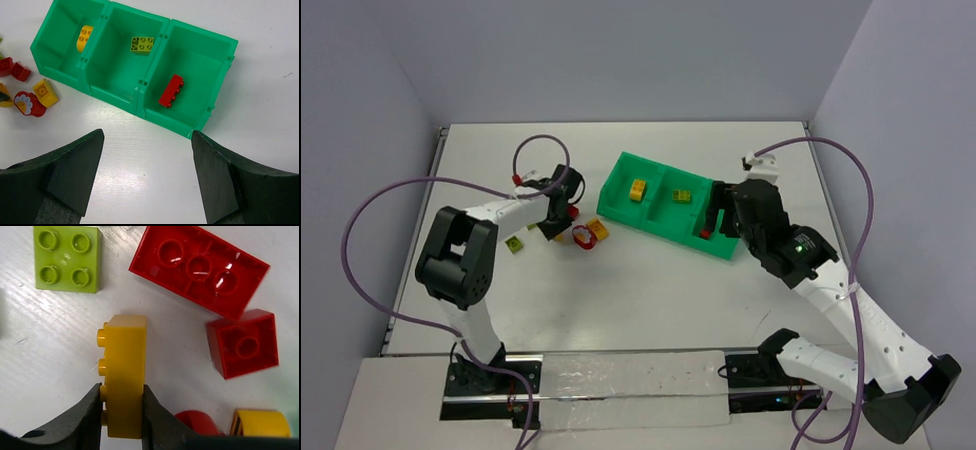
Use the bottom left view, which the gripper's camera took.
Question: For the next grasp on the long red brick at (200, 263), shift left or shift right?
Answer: Should be right.

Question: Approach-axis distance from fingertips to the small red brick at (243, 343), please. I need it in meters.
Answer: Approximately 0.013 m.

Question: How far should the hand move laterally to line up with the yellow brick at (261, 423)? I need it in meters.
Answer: From here, 0.092 m to the right.

